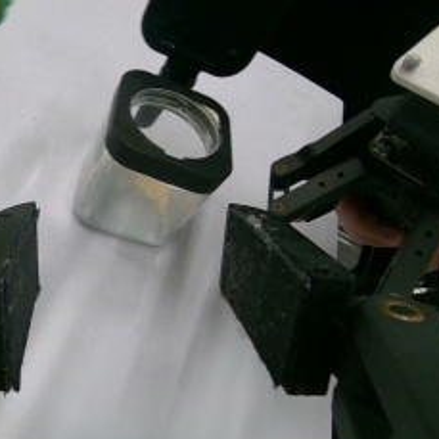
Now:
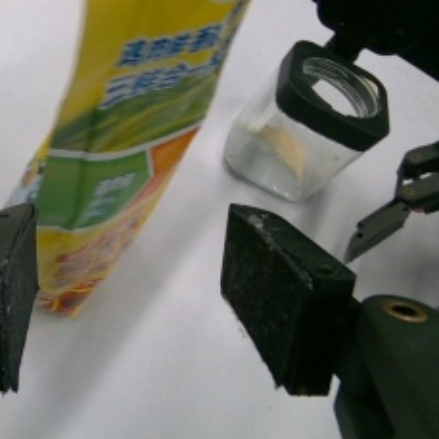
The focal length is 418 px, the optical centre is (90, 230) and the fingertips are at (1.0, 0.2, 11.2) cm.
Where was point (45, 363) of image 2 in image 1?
out of view
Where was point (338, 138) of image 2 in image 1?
[179, 184]
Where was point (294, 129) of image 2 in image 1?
[134, 176]
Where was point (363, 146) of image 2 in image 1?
[207, 189]
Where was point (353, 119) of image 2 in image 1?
[190, 162]
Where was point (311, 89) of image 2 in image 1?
[141, 132]
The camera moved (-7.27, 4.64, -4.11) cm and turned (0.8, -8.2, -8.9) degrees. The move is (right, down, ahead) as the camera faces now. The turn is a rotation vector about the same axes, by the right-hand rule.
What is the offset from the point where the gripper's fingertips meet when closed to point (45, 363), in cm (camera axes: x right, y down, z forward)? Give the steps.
Same point in image 1: out of view, so can't triangulate
Estimated depth: about 21.4 cm
Right of the camera = (x - centre x) * depth / focal length = (45 - 90) * 21.4 / 418 = -2.3 cm
Down from the camera = (y - centre y) * depth / focal length = (363 - 230) * 21.4 / 418 = 6.8 cm
From the fingertips = (right, down, depth) - fingertips = (-2.3, 6.8, 21.4) - (1.0, 0.2, 11.2) = (-3.3, 6.6, 10.2) cm
Is that point where the fingertips would close? no
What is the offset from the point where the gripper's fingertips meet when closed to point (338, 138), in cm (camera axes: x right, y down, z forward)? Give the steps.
Same point in image 1: (179, 184)
Lens distortion: small
With the camera's turn undone = (179, 184) rotated by (-0.8, 8.2, 8.9) degrees = (250, 208)
Shift in x = 250 - 338 = -88 px
Pixels from centre = 250 - 90 = 160 px
Depth = (focal length * move right - pixels from centre * move ahead) / shift = (418 * (-7.27) - 160 * (-4.11)) / (-88) = (-3038.86 - (-657.6)) / (-88) = -2381.26 / (-88) = 27.1 cm
Right of the camera: about 16.3 cm
Down from the camera: about -6.0 cm
From the fingertips = (right, down, depth) - fingertips = (16.3, -6.0, 27.1) - (1.0, 0.2, 11.2) = (15.3, -6.2, 15.9) cm
Is that point where the fingertips would close? no
